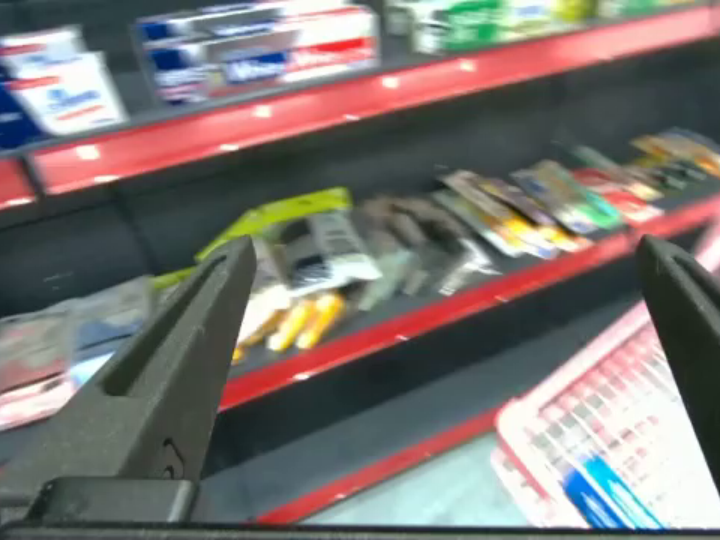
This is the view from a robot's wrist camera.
The spot at (503,119) has a depth from the camera of 100.3 cm.
The camera depth at the spot at (357,290) is 82.0 cm.
In camera coordinates, the spot at (206,218) has a depth of 94.2 cm.
Between the spot at (600,236) and the spot at (477,471), the nearer to the camera turns out to be the spot at (600,236).
The distance from the camera to the spot at (407,429) is 110.2 cm.
From the viewpoint of this photo, the spot at (417,234) is 89.8 cm away.
